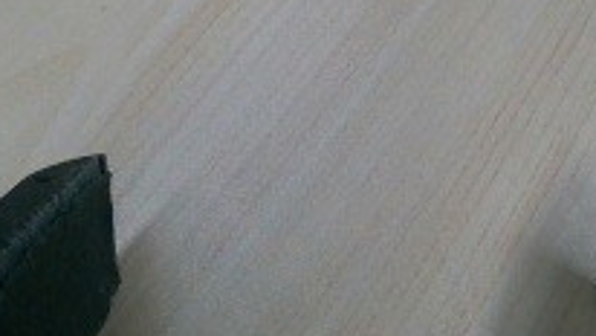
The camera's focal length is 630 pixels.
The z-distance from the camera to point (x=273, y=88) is 12.0 centimeters.
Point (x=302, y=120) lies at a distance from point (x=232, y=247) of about 2.8 centimeters.
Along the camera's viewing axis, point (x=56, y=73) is 12.2 centimeters out.
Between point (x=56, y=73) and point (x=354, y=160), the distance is 6.0 centimeters.
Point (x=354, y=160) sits 11.3 centimeters from the camera.
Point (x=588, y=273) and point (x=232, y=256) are 5.9 centimeters apart.
